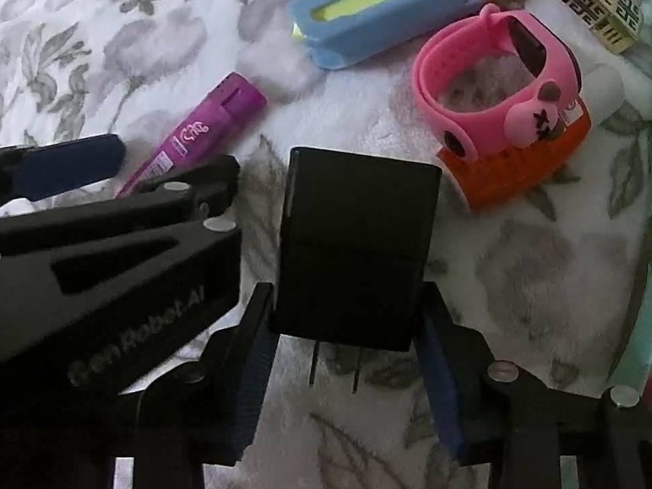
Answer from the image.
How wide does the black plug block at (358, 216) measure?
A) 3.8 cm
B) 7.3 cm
A
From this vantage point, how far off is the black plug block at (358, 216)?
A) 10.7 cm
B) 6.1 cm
A
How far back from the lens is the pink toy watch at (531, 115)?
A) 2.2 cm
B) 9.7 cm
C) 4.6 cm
B
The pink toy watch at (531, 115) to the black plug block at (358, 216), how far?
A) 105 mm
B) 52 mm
B
